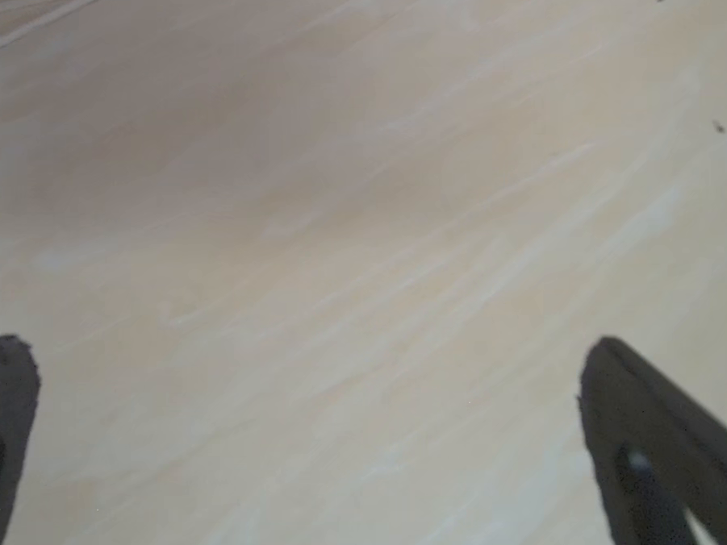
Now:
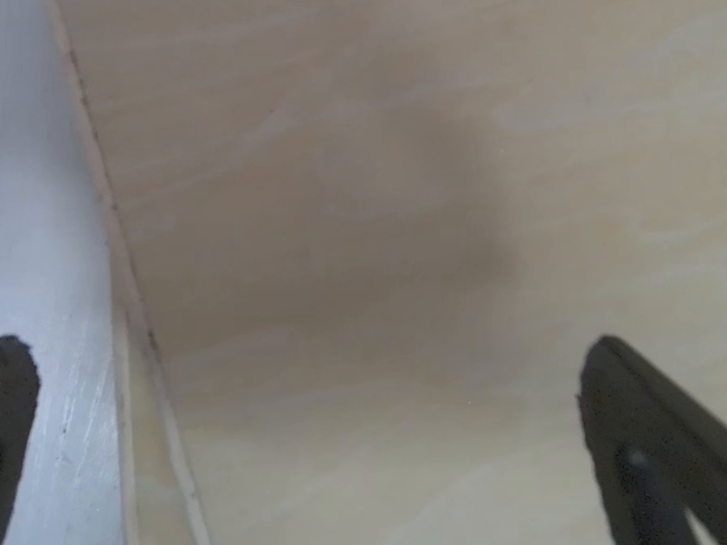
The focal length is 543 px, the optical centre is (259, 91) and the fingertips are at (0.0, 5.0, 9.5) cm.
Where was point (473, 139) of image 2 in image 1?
[22, 284]
